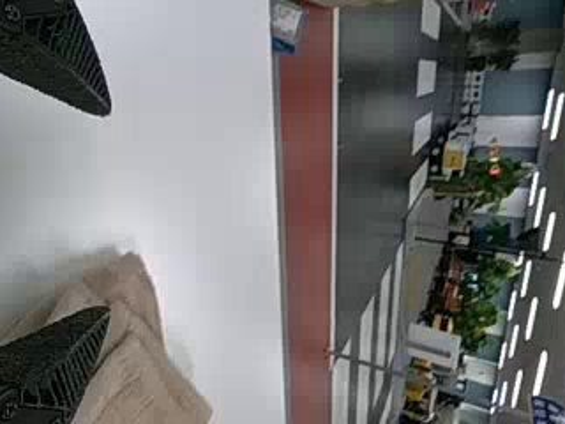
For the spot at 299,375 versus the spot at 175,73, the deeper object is the spot at 299,375.
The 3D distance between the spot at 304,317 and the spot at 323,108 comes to 1.6m.
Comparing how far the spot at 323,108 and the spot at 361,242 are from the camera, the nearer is the spot at 323,108.
